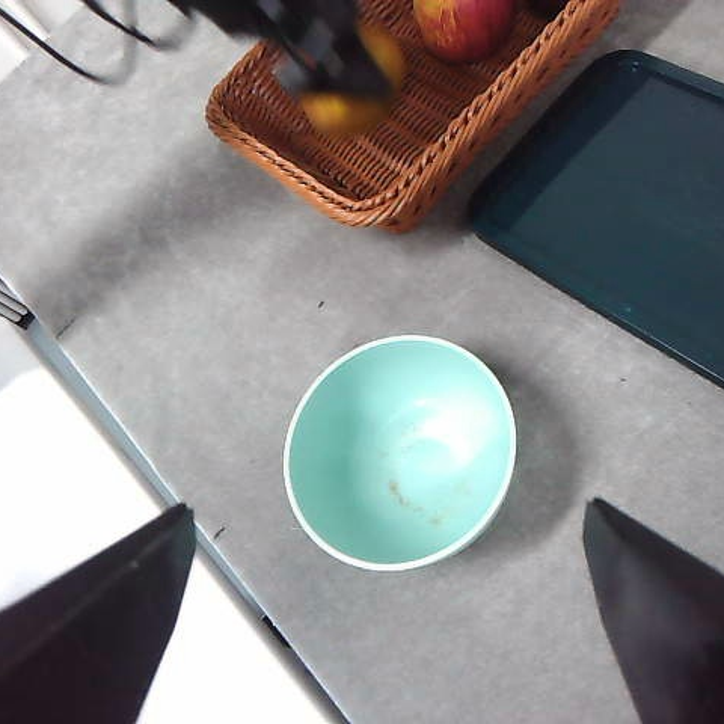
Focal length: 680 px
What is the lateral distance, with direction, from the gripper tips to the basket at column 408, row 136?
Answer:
right by 0.5 inches
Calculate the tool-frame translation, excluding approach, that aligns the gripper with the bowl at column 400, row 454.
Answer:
right by 0.2 inches, down by 4.7 inches
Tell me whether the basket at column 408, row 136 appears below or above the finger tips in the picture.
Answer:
above
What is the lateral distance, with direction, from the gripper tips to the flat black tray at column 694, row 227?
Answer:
right by 6.9 inches
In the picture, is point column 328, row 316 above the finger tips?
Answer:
yes
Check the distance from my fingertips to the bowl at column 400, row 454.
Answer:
roughly 10.6 inches
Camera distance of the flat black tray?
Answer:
roughly 15.3 inches
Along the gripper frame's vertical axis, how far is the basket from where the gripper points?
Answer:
up by 1.8 inches
